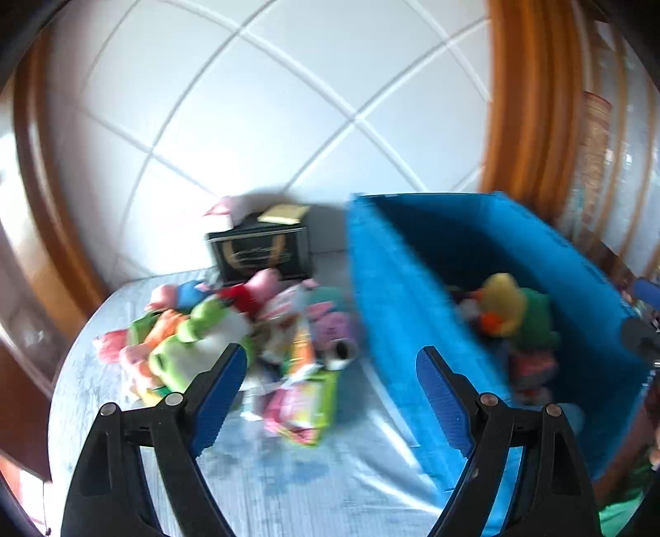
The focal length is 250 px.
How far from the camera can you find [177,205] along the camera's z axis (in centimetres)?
66.4

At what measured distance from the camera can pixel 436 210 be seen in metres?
0.520

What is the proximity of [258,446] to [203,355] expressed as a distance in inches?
7.85

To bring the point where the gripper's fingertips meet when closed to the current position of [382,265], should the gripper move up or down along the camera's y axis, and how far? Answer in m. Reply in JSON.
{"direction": "up", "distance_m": 0.056}

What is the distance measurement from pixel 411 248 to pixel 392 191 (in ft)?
0.932

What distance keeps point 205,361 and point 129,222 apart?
2.062ft

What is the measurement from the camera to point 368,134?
0.631 metres

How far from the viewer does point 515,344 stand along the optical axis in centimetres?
36.1

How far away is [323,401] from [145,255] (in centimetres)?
79.7

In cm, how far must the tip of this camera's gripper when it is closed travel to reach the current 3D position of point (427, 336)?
17.0

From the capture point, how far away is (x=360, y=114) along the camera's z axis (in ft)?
1.939

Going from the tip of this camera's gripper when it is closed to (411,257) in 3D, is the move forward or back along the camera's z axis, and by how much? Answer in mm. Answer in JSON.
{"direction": "forward", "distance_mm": 166}

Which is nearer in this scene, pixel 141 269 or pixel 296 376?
pixel 296 376

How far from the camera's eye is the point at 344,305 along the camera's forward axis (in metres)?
0.571

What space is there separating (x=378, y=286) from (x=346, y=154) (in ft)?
1.498

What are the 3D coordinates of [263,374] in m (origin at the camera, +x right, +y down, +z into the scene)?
(-0.121, 0.174, 0.435)

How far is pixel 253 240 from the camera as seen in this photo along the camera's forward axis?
644mm

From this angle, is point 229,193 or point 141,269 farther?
point 141,269

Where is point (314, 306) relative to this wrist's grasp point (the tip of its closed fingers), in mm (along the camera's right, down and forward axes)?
(-31, 23, 421)

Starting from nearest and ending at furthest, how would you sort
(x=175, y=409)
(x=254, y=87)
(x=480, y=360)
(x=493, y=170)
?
(x=175, y=409), (x=480, y=360), (x=254, y=87), (x=493, y=170)

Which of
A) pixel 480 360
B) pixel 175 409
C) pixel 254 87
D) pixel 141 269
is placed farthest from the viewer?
pixel 141 269

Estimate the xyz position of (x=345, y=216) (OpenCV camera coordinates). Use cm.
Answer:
(5.4, -20.4, 78.9)

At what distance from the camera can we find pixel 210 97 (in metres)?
0.491

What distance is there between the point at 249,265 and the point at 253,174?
26.4cm

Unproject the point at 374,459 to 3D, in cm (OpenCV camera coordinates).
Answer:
(8.1, 31.7, 36.3)

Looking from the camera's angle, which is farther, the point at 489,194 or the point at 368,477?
the point at 489,194

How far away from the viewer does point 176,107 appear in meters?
0.481
